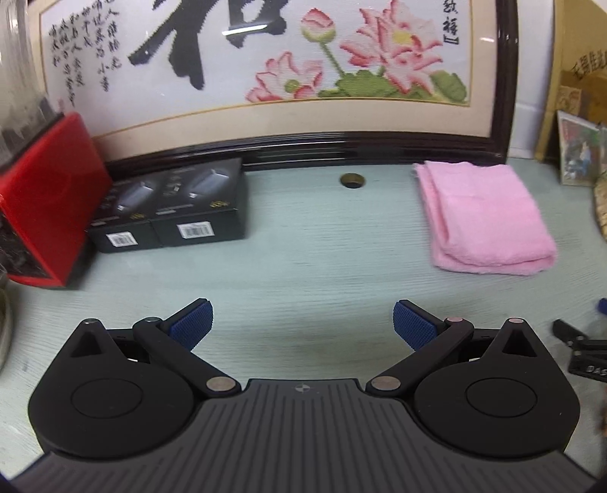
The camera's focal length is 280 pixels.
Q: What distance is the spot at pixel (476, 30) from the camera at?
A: 26.8 centimetres
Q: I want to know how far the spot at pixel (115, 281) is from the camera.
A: 27.8 centimetres
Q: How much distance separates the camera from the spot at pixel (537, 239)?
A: 23.5 centimetres
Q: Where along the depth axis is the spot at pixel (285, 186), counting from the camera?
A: 37.4 centimetres
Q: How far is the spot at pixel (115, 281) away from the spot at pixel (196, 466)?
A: 31.9 centimetres
